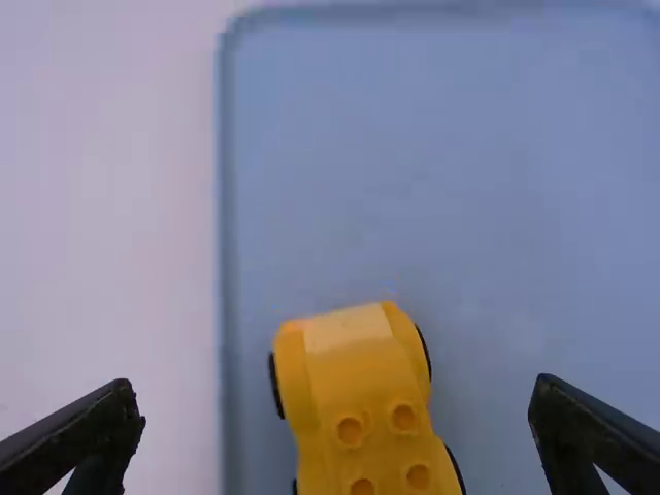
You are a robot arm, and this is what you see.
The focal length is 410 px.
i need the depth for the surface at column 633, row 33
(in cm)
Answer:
Somewhere near 24.7 centimeters.
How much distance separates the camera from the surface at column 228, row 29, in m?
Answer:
Approximately 0.241 meters.
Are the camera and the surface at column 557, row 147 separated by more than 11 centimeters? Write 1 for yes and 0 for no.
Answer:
1
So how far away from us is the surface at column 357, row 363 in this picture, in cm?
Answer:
It's roughly 12.4 centimeters from the lens.
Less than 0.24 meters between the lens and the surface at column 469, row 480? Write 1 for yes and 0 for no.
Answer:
1
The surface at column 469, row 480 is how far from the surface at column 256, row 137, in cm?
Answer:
19.3 centimeters
